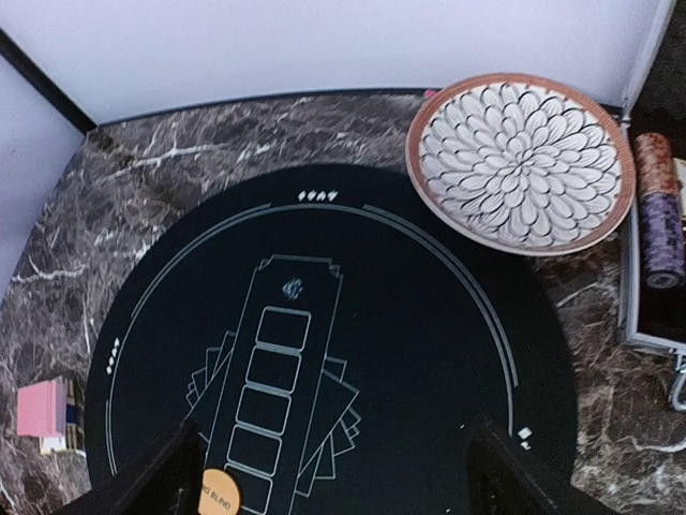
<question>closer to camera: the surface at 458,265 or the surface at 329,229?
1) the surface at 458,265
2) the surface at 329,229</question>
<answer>1) the surface at 458,265</answer>
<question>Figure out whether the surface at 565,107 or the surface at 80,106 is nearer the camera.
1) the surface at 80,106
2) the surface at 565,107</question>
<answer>2) the surface at 565,107</answer>
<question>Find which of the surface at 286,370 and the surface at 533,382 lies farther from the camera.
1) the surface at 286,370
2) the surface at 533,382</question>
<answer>1) the surface at 286,370</answer>
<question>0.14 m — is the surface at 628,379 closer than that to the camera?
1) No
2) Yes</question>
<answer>1) No</answer>
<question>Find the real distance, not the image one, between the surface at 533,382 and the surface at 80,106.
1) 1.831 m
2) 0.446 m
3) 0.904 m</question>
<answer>3) 0.904 m</answer>
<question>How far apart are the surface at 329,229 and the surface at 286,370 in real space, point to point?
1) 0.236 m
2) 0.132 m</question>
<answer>2) 0.132 m</answer>
